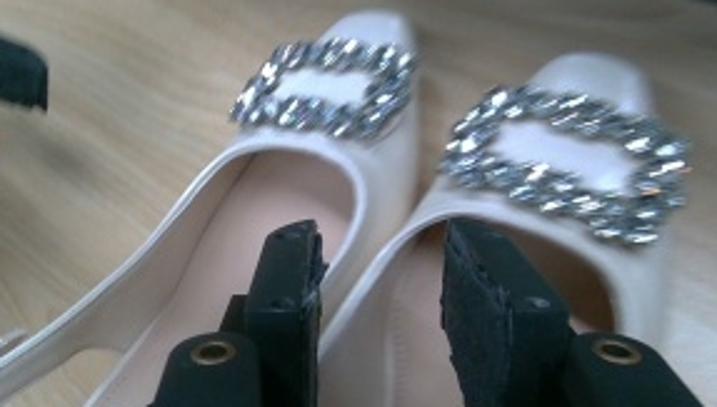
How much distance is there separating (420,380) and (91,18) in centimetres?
26.8

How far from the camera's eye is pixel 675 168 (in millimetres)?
135

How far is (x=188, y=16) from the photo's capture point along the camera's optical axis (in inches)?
10.85

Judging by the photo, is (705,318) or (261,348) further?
(705,318)

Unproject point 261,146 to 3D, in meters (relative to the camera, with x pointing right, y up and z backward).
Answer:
(-0.030, 0.017, -0.167)

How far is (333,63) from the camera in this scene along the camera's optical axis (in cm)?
17.9

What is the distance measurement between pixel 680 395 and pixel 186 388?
2.26 inches

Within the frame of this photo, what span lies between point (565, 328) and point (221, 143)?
0.188m

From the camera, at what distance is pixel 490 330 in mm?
78

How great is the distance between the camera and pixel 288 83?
0.600 feet

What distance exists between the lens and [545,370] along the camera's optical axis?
0.242ft

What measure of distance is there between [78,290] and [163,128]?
0.267 feet

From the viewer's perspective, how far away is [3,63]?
0.196 m

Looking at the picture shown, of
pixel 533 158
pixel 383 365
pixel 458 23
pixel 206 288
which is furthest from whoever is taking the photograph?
pixel 458 23

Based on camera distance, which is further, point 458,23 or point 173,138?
point 173,138

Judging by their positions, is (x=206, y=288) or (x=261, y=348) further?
(x=206, y=288)

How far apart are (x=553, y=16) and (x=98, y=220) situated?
206 millimetres

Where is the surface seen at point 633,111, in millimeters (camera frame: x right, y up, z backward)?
(73, 24, -149)

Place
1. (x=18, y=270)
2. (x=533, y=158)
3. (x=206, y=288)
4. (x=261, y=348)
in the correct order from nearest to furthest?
1. (x=261, y=348)
2. (x=533, y=158)
3. (x=206, y=288)
4. (x=18, y=270)

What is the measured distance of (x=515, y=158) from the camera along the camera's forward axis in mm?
143

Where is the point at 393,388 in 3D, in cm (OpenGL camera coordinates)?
(1.1, -5.8, -16.8)

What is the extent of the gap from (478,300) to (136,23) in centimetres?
26.8

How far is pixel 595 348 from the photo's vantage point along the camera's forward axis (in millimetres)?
72
